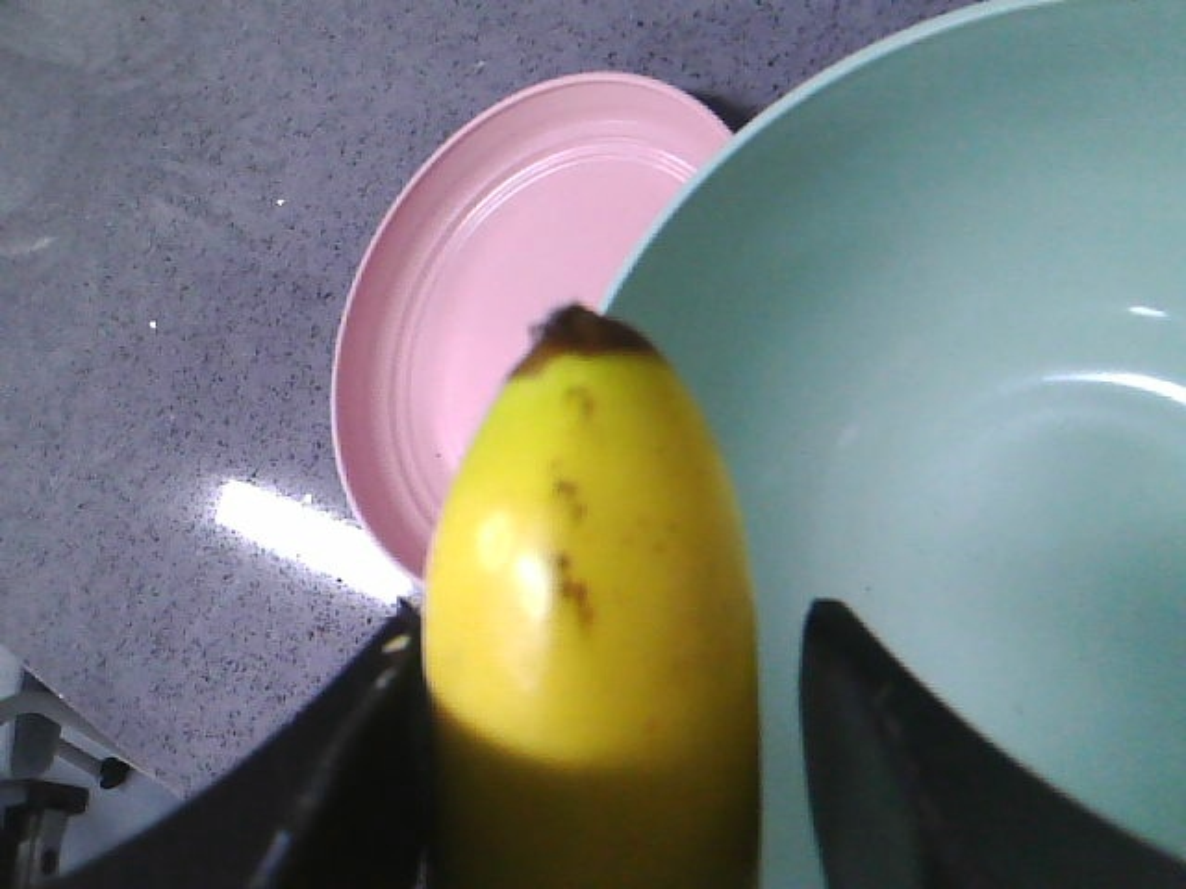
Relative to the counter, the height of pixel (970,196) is 5.4 cm.
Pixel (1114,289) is 2.6 cm above the counter.
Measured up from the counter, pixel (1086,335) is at 1.8 cm.
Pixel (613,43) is 0.0 cm above the counter.
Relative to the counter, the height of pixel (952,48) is 9.4 cm.
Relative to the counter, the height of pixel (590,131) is 1.7 cm.
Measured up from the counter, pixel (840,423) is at 3.0 cm.
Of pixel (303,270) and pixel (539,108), pixel (539,108) is higher.
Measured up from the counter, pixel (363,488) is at 1.9 cm.
